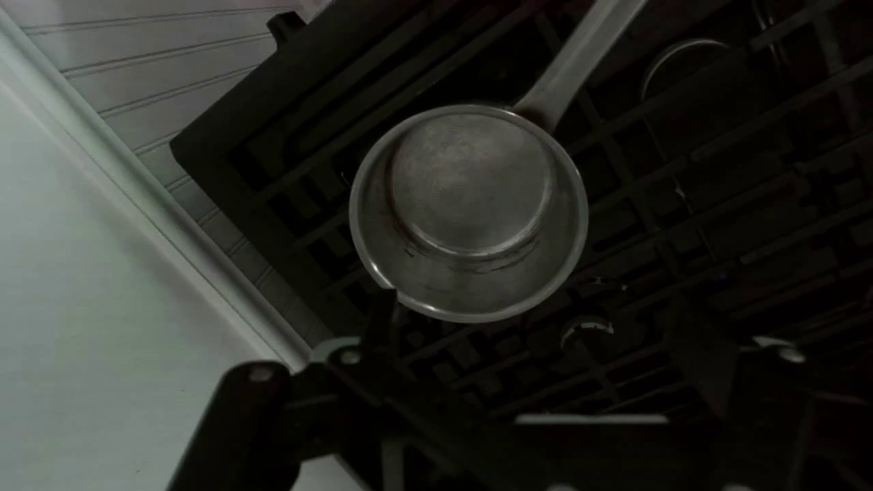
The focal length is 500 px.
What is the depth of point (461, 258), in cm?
37.8
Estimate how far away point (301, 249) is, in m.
0.444
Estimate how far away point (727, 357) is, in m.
0.127
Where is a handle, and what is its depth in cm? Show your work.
Location: (543, 104)
Opposite edges: (565, 45), (595, 67)
Size in the image = sqrt((595 - 565)^2 + (67 - 45)^2) = 37 px
Physical size: about 2.2 cm
Depth = focal length * physical size / size in the image = 500 * 2.2 / 37 = 29.7 cm
